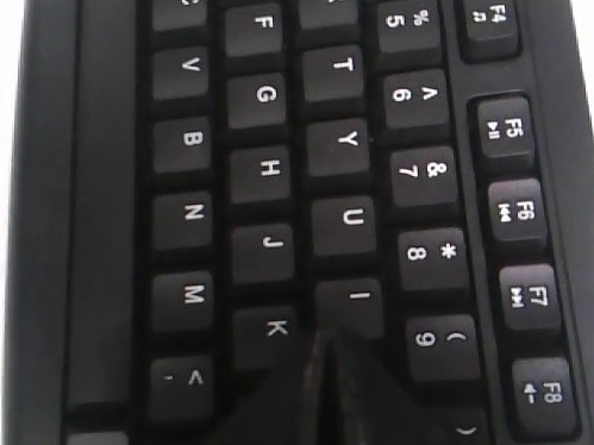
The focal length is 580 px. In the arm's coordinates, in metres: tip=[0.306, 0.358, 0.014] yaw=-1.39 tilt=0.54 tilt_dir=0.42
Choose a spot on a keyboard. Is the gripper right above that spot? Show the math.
Keyboard: at (262, 161)
Going straight down, the gripper lands at: (331, 399)
Error right in the image ≈ -0.018 m
Error up in the image ≈ 0.054 m
Image right, in the arm's axes = (cos(yaw), sin(yaw)) = (cos(-1.39), sin(-1.39)) = (0.180, -0.984)
Image up, in the arm's axes = (-sin(yaw), cos(yaw)) = (0.984, 0.180)
Move = error right * image right + error up * image up = -0.018 * (0.180, -0.984) + 0.054 * (0.984, 0.180) = (0.050, 0.027) m
New position = tip + move = (0.306, 0.358) + (0.050, 0.027) = (0.356, 0.385) m
Length of the move = sqrt(0.050^2 + 0.027^2) = 0.057 m
Lined up (within 0.02 m)? 0.057 >= 0.02, so no
